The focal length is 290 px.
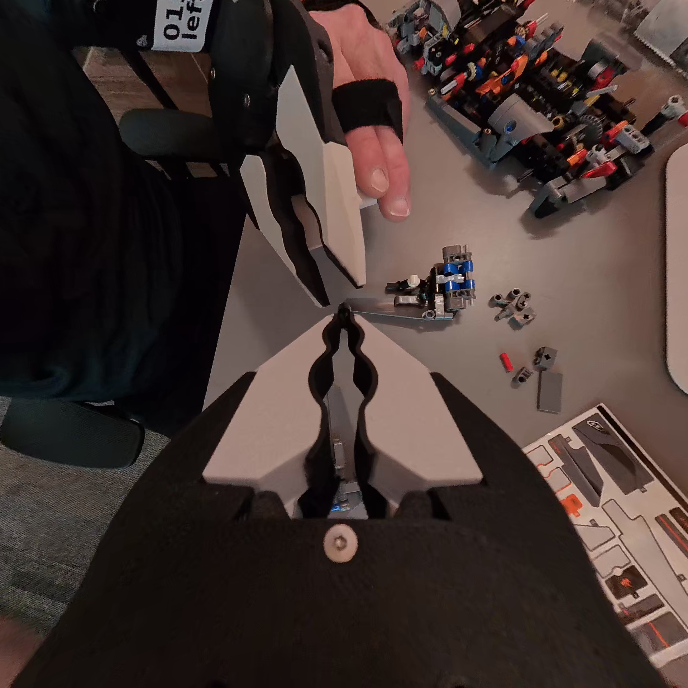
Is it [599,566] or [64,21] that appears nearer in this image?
[64,21]

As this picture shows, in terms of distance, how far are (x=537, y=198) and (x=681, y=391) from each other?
0.191m

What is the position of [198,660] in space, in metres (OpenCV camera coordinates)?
(-0.019, 0.041, 0.038)

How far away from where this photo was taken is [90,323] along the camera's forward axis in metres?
0.305

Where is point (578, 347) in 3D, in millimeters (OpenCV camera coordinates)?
(196, 3, 241)

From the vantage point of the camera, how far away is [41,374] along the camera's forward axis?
304mm

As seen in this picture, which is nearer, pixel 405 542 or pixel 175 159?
pixel 405 542

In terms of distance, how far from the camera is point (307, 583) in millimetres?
45

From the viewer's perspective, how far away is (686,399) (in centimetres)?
22.4

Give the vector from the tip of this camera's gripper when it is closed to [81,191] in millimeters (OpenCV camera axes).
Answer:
(-253, -132, 125)

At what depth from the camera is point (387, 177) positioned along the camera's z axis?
0.506 ft

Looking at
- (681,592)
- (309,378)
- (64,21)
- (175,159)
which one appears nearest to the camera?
(309,378)

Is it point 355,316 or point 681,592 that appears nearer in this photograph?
point 355,316

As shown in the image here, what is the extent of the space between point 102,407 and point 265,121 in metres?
0.498

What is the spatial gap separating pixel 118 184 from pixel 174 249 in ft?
0.270

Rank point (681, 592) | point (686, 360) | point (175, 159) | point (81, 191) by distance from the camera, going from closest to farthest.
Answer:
point (681, 592) < point (686, 360) < point (81, 191) < point (175, 159)

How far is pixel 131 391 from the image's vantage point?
0.404m

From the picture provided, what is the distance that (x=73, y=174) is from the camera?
27.0cm

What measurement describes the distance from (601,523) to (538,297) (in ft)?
0.586

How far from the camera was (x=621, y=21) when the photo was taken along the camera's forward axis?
11.04 inches

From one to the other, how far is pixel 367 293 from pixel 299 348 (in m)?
0.181

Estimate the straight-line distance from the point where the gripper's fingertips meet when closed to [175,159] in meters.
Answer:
0.586

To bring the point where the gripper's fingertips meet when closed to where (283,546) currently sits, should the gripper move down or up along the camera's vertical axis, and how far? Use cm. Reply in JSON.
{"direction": "down", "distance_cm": 4.9}

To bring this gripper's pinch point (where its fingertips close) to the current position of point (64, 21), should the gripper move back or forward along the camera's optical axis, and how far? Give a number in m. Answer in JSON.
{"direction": "back", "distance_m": 0.035}

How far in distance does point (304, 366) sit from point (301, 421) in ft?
0.077

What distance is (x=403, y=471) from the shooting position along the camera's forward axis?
0.215 ft

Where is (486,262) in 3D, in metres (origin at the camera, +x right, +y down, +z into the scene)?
(0.130, -0.075, 0.264)
